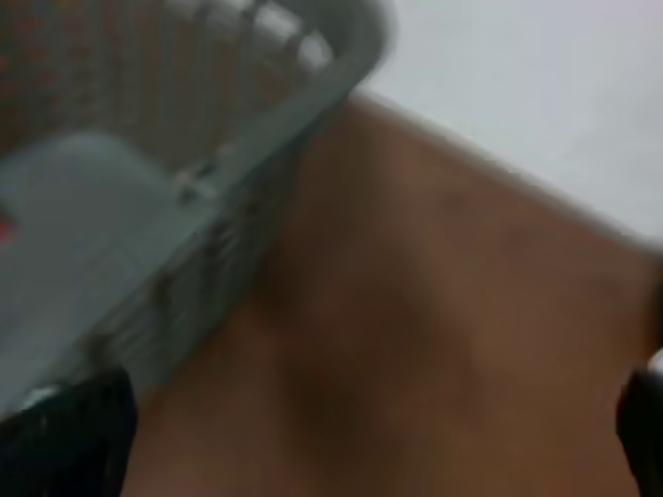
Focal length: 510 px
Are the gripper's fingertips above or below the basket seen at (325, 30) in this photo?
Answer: below
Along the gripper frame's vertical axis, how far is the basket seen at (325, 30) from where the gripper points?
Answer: up by 42 millimeters
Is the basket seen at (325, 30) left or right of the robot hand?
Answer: left
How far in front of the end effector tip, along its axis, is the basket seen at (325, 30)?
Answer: 230 millimeters
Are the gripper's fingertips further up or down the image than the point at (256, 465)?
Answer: up
